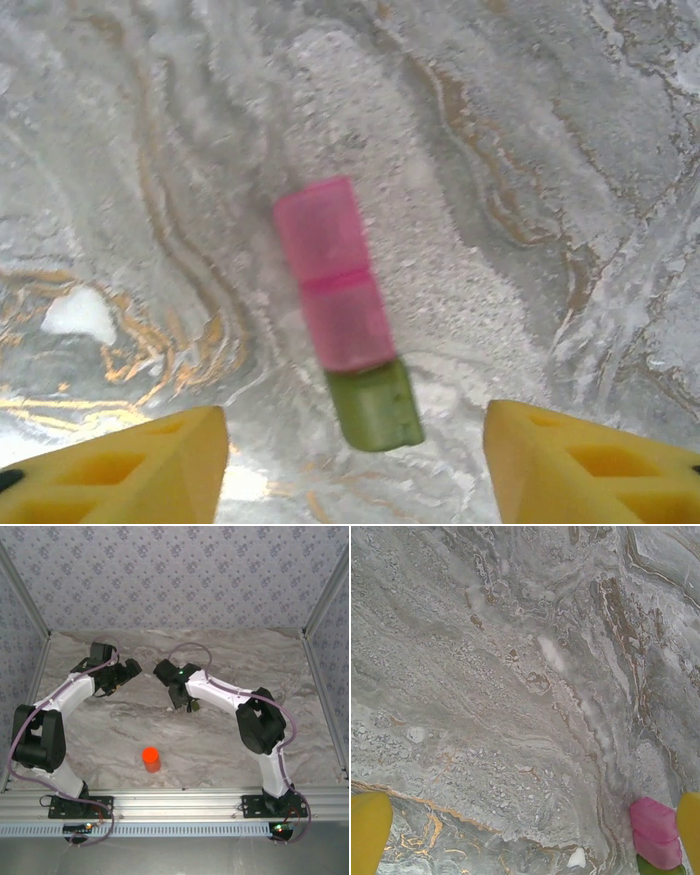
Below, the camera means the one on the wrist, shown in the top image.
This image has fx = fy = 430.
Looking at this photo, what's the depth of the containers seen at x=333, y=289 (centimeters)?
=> ~14.4cm
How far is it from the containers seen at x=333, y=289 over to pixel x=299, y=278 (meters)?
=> ~0.015m
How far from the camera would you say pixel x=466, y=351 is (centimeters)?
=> ~18.0cm
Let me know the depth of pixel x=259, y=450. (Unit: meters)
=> ~0.159m
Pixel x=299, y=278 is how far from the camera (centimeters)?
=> ~15.1cm
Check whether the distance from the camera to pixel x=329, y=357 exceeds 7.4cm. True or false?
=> true
